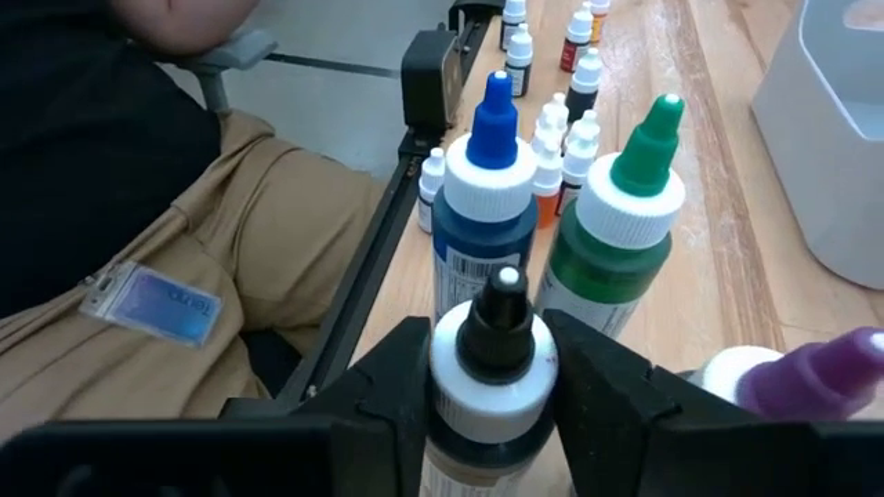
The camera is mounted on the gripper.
Tell me how far it is between the black-tipped bottle at column 493, row 351 and the blue-capped bottle at column 486, row 207. No need to be exact. Use a full sentence. -> The estimated distance from the blue-capped bottle at column 486, row 207 to the black-tipped bottle at column 493, row 351 is 6 cm.
